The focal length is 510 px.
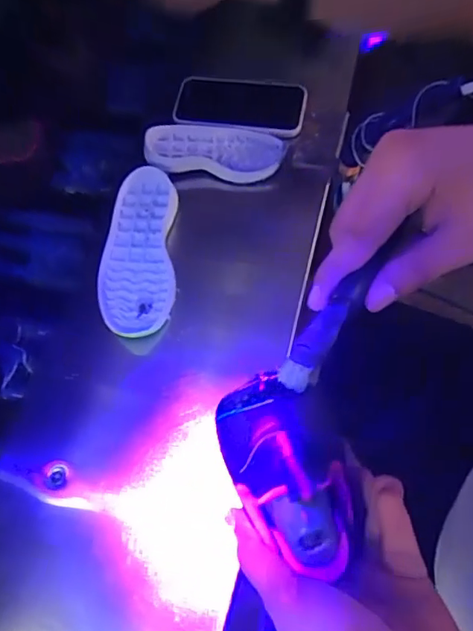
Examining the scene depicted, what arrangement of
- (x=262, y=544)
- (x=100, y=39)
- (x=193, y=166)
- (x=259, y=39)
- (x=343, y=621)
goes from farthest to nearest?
(x=100, y=39) > (x=193, y=166) > (x=259, y=39) > (x=262, y=544) > (x=343, y=621)

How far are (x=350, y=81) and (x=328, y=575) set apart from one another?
50.9cm

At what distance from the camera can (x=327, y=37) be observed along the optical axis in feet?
1.730

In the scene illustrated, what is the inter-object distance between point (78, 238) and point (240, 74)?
27.6cm

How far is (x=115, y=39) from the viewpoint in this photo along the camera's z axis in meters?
0.818

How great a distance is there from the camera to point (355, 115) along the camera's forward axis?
2.094ft

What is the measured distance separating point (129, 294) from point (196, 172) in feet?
0.571

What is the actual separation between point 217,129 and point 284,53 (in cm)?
10.7

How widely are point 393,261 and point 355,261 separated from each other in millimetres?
21

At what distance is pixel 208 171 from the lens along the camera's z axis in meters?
0.599

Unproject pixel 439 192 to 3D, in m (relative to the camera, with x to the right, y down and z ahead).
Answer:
(0.102, -0.062, 0.280)

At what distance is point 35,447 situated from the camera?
2.135ft

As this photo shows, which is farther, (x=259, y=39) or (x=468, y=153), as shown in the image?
(x=259, y=39)

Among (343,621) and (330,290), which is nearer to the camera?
(343,621)

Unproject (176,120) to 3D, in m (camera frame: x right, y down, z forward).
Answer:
(-0.076, -0.233, 0.622)

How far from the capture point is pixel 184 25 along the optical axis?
1.775 feet

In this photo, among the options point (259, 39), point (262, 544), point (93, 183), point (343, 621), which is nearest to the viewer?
point (343, 621)

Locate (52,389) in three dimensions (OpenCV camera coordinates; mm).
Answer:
(-252, 102, 660)

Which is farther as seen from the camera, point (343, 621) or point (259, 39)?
point (259, 39)

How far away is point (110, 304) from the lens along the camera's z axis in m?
0.517

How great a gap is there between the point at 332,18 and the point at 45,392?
53.0 cm

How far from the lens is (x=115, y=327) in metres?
0.500

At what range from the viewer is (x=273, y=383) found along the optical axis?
0.253 meters
